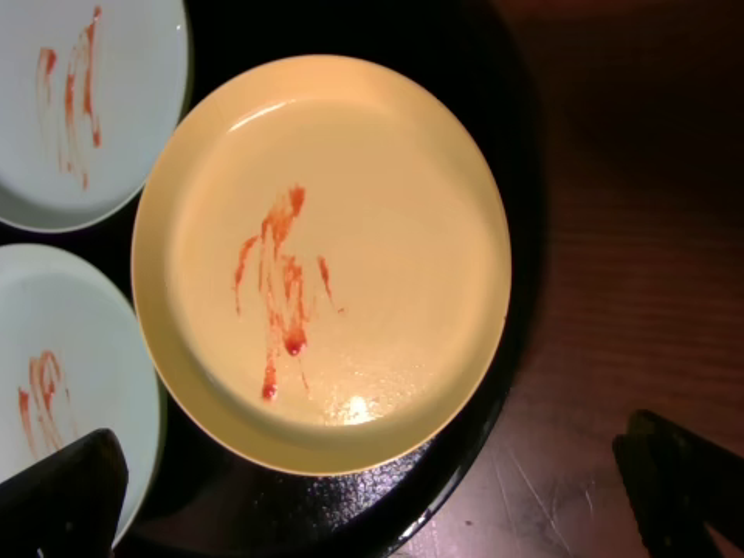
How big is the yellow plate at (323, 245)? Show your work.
Actual size ≈ 18.0 cm
Edges: (320, 56), (320, 473)
Size in the image = 473 - 56 = 417 px
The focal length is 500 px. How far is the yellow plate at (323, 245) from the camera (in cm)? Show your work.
Depth = focal length × actual size / size in the image = 500 × 18.0 / 417 = 21.6 cm
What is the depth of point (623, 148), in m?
0.196
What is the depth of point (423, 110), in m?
0.203
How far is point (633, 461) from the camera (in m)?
0.092
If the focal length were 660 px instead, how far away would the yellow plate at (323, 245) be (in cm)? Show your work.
Depth = focal length × actual size / size in the image = 660 × 18.0 / 417 = 28.5 cm
